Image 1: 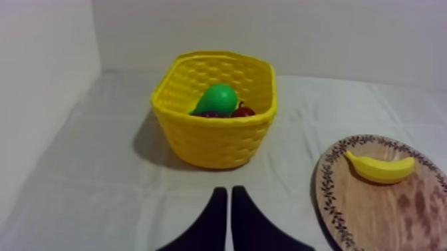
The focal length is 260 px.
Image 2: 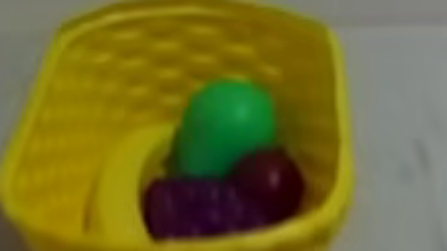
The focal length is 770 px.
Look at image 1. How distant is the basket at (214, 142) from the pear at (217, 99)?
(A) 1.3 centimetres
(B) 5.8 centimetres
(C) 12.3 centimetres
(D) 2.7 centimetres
(C)
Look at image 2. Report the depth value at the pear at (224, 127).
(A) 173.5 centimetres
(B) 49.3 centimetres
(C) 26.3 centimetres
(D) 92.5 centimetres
(B)
